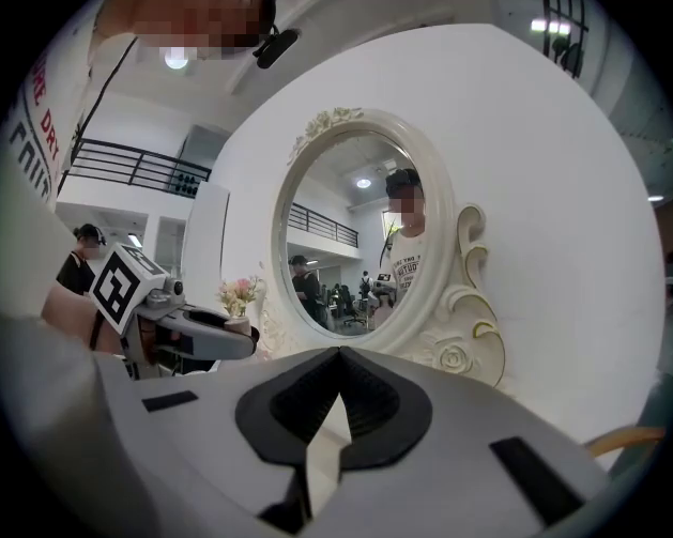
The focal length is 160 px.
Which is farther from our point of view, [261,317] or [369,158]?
[261,317]

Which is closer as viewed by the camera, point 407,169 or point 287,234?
point 407,169

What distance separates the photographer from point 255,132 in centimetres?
101.4

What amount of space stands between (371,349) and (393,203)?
30.3 cm

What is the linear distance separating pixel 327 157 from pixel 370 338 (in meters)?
0.532

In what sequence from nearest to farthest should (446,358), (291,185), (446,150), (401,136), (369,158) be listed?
1. (446,358)
2. (446,150)
3. (401,136)
4. (369,158)
5. (291,185)

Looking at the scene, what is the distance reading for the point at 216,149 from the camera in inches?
119.85

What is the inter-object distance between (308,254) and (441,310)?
379mm

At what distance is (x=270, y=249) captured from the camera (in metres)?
0.521

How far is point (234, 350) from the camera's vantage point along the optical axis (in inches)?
5.40

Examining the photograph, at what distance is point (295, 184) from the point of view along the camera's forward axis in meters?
0.536

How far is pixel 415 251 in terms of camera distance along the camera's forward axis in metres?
0.279

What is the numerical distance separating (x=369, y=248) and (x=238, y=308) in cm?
49.9

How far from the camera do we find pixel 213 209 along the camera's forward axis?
1.051m

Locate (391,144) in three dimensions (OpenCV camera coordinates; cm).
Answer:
(13.1, -30.1, 32.1)

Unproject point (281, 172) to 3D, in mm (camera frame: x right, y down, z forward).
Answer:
(-202, -354, 526)

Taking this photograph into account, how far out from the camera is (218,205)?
1.087 meters

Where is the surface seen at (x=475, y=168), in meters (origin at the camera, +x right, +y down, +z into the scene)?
(0.237, -0.172, 0.196)

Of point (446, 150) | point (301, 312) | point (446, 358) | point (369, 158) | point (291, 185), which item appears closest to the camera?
point (446, 358)

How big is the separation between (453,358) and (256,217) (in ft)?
2.766

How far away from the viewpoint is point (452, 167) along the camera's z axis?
0.714 ft

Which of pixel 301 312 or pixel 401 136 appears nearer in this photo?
pixel 401 136

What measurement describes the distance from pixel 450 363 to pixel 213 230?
1472mm
